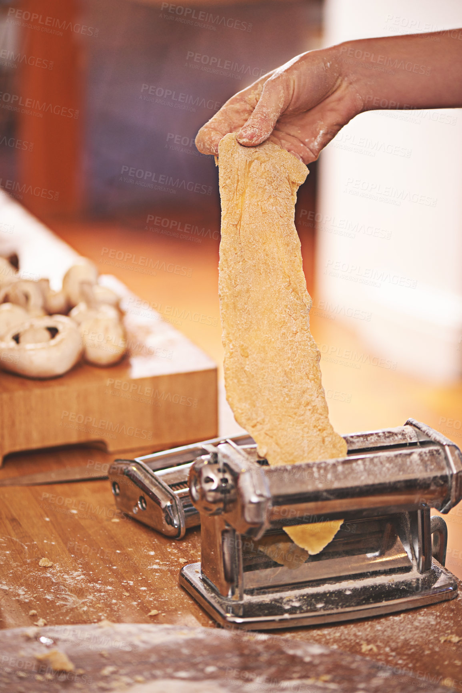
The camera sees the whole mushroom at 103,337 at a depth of 34.3 in.
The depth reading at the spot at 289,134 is 28.9 in.
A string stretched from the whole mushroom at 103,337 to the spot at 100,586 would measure 10.6 in.
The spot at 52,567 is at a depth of 26.2 in.
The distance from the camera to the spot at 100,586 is 25.5 in.
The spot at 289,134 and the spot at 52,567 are 12.5 in apart.
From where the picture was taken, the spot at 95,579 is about 25.7 in away.
